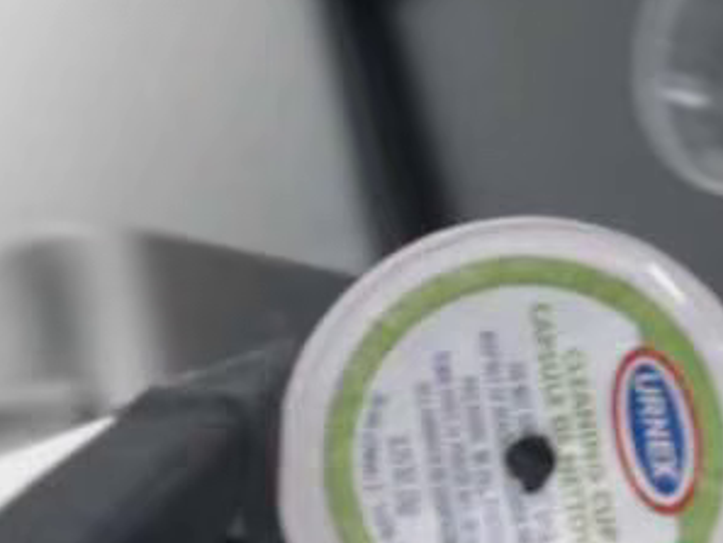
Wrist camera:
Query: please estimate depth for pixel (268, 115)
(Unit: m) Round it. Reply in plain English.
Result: Approximately 0.78 meters.
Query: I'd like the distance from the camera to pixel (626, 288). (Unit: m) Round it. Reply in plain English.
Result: Depth: 0.13 meters.
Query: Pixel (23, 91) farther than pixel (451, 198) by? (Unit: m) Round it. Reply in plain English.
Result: Depth difference is 0.23 meters.
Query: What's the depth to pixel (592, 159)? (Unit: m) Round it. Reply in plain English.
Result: 0.59 meters.
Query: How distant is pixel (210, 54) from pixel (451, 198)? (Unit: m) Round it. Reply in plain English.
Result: Around 0.22 meters, point to point.
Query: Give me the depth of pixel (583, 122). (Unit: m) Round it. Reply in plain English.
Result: Approximately 0.60 meters.
